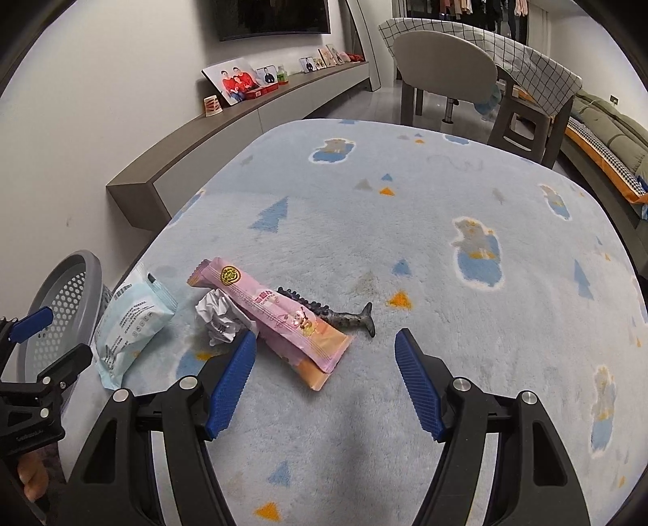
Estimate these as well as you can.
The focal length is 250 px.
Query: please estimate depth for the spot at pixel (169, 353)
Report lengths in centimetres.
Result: ~16.2 cm
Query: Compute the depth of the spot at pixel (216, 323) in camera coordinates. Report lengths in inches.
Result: ~5.9 in
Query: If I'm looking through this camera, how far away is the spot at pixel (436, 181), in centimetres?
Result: ~26.4 cm
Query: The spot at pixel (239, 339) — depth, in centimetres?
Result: ~10.4 cm
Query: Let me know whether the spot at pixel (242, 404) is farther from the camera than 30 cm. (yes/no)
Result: No
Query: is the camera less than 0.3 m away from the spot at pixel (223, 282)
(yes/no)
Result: Yes
